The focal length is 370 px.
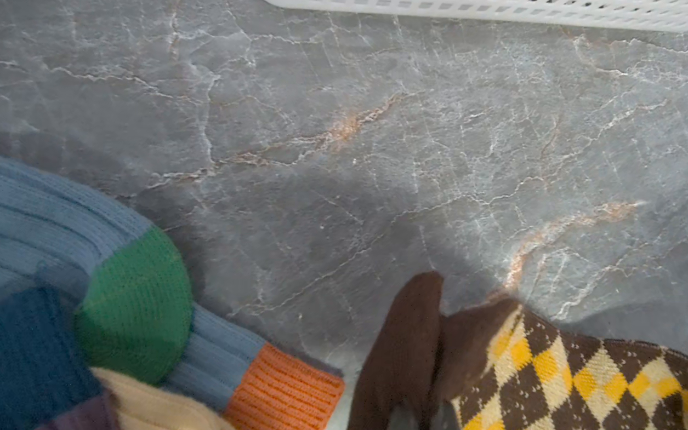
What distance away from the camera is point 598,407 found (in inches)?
6.70

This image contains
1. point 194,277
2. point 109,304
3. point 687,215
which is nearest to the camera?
point 109,304

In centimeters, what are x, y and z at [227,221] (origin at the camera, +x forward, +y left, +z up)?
(17.8, 5.0, -0.3)

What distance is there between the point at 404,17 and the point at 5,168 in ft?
0.586

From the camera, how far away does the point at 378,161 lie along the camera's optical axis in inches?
7.35

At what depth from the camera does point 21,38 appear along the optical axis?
18.3cm

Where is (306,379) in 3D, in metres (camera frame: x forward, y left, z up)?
(0.162, 0.014, -0.065)

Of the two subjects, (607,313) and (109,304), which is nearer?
(109,304)

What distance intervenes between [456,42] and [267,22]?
0.328ft

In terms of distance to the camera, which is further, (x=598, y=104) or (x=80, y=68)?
(x=598, y=104)

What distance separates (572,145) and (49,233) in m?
0.249

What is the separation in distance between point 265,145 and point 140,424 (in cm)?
11.3

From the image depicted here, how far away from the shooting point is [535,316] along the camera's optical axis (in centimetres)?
17.8

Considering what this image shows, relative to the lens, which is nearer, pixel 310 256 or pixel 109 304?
pixel 109 304

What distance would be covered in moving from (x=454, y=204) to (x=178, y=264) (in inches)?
5.00

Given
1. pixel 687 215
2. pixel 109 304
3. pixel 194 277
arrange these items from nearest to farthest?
pixel 109 304 < pixel 194 277 < pixel 687 215

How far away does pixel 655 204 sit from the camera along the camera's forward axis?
19.7 centimetres

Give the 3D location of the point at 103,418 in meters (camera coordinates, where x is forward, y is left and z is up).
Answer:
(0.143, 0.080, -0.065)

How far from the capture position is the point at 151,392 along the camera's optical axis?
0.480 ft

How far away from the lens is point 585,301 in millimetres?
185

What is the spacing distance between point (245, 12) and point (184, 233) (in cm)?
10.3

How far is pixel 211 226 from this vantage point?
0.177 metres

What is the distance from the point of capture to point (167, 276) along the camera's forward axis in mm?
160
